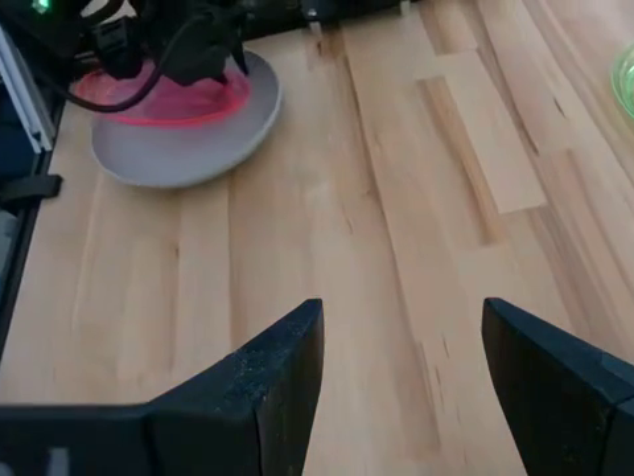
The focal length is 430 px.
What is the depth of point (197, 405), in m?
0.057
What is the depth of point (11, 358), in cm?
34.8
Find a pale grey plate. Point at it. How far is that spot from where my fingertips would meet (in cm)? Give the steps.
Where the fingertips would meet: pixel (409, 315), depth ≈ 10.9 cm
Pale grey plate: pixel (157, 158), depth ≈ 43.2 cm
Ahead = object depth − fingertip depth = 43.2 − 10.9 = 32.3 cm
Right of the fingertips ≈ -22.3 cm
Down from the fingertips ≈ -10.3 cm
Straight-line distance = √(ahead² + right² + down²) = √(32.3² + (-22.3)² + (-10.3)²) = 40.6 cm
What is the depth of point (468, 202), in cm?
36.7
